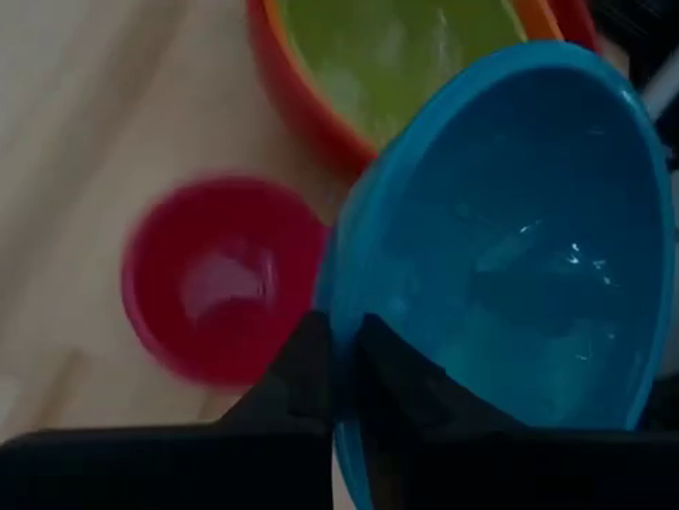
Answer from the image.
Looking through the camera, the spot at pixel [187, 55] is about 32 cm away.
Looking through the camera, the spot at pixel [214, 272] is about 27 cm away.
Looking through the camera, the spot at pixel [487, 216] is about 16 cm away.
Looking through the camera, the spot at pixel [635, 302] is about 17 cm away.
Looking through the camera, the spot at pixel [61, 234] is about 25 cm away.
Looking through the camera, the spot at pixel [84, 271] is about 25 cm away.
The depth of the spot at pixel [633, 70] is 53 cm.
